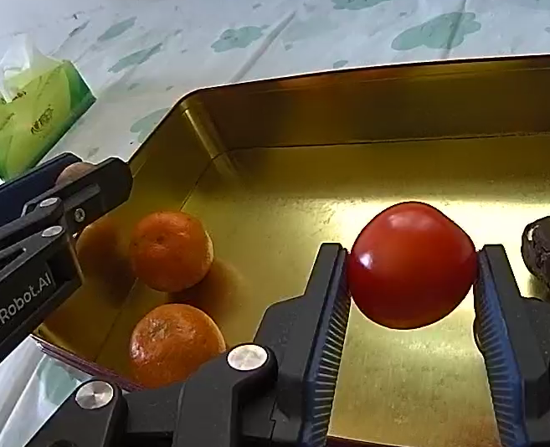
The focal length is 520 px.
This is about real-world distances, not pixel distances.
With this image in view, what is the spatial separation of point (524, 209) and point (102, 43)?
23.94 inches

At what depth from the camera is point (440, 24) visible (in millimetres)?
343

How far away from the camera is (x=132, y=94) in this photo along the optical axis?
473mm

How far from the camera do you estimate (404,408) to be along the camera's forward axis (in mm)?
176

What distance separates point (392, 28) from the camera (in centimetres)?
36.6

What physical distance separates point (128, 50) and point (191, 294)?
16.34 inches

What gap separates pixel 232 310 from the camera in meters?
0.242

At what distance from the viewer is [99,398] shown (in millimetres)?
79

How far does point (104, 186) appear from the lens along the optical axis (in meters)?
0.199

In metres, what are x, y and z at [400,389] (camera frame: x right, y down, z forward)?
(0.043, 0.063, 0.181)

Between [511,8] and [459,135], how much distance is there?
15.2 cm

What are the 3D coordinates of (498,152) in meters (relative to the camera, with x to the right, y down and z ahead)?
(0.109, -0.033, 0.235)

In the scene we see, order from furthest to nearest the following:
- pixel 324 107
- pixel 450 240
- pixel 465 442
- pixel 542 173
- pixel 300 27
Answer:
1. pixel 300 27
2. pixel 324 107
3. pixel 542 173
4. pixel 465 442
5. pixel 450 240

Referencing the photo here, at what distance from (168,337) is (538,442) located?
161 millimetres

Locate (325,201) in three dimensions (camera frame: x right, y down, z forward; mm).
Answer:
(26, -11, 265)

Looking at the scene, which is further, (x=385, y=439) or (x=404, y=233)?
(x=385, y=439)

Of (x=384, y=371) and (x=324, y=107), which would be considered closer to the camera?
(x=384, y=371)

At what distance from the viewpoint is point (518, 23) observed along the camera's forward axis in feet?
1.007

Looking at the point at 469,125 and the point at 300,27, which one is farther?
the point at 300,27

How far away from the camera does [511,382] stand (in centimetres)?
7.3

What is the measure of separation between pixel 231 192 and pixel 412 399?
167 mm

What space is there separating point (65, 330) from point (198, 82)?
0.261 meters

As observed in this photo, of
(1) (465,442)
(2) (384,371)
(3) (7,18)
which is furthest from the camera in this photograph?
(3) (7,18)
